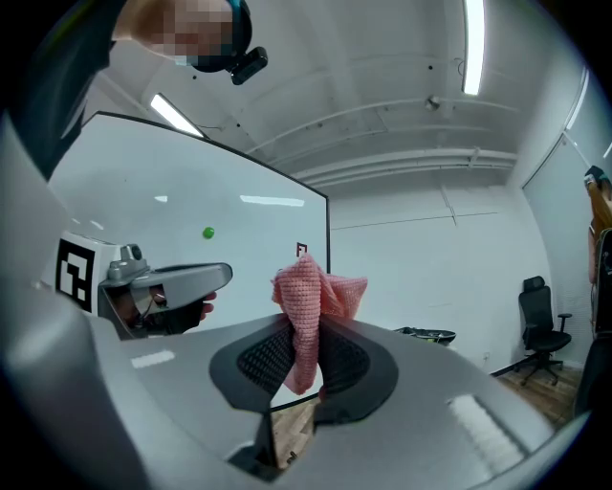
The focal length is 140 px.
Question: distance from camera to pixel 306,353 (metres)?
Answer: It's about 0.08 m away.

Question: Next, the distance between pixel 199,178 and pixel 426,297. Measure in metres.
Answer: ~2.10 m

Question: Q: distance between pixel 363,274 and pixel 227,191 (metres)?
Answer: Roughly 1.69 m.

